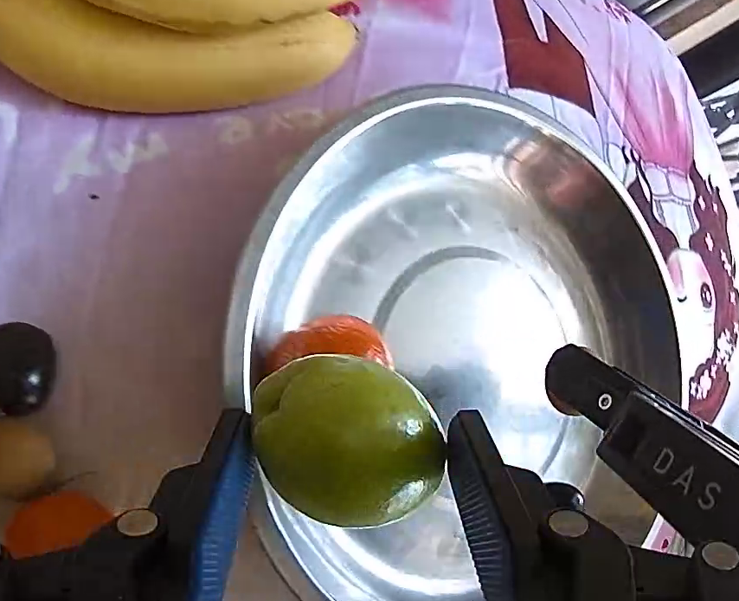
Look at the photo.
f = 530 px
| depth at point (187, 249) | 17.5 cm |
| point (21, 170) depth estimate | 14.9 cm |
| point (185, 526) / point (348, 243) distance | 13.9 cm |
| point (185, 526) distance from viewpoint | 8.0 cm |
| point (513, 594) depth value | 6.9 cm |
